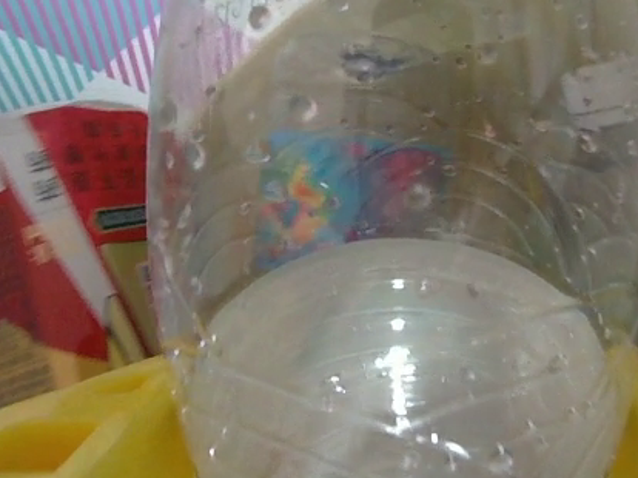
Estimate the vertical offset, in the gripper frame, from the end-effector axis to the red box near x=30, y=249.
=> down 2.9cm
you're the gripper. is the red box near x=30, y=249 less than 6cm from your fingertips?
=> no
